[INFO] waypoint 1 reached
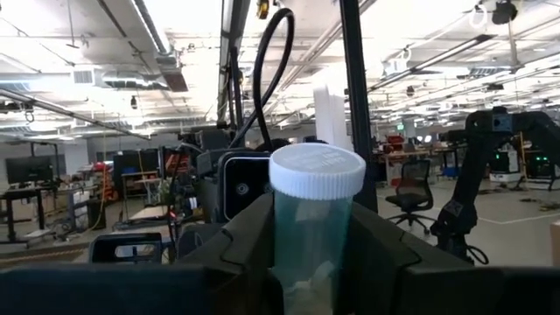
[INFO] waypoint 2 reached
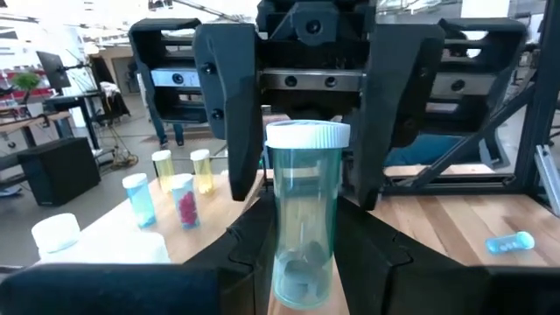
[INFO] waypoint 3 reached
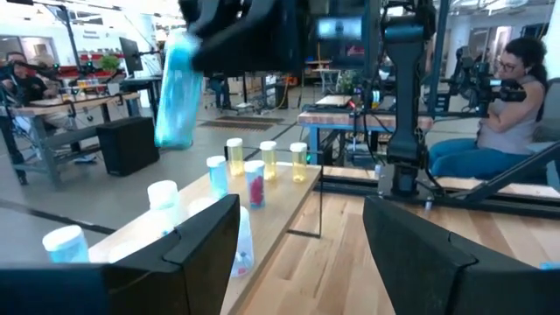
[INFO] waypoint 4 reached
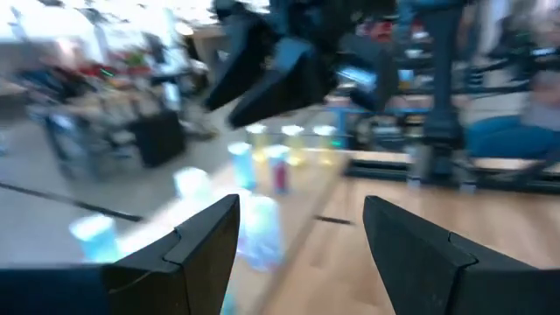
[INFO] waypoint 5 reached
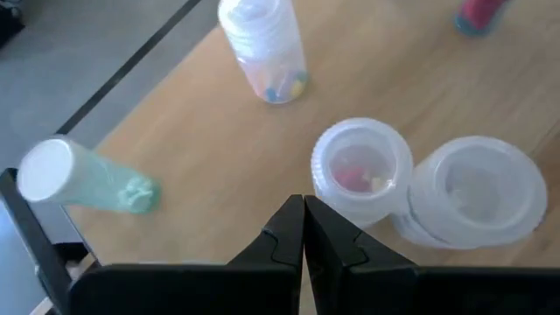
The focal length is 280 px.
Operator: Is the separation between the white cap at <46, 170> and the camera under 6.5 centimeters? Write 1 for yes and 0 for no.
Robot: 0
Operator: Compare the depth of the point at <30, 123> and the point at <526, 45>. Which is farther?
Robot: the point at <30, 123>
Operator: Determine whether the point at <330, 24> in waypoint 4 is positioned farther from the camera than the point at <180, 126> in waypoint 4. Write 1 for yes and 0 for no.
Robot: 0
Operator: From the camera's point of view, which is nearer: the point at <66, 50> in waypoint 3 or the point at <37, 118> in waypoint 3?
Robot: the point at <37, 118> in waypoint 3
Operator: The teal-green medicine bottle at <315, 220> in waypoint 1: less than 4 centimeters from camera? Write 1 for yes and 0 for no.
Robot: 0
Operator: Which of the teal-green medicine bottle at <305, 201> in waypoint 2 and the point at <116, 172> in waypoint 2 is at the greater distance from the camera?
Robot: the point at <116, 172> in waypoint 2
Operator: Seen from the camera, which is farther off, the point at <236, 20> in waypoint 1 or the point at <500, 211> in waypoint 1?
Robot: the point at <500, 211> in waypoint 1
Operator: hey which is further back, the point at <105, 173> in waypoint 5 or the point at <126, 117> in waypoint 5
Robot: the point at <126, 117> in waypoint 5
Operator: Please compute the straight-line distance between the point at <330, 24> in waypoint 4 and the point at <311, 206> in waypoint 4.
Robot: 21 centimeters
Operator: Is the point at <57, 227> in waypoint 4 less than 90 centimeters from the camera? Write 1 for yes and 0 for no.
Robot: 0
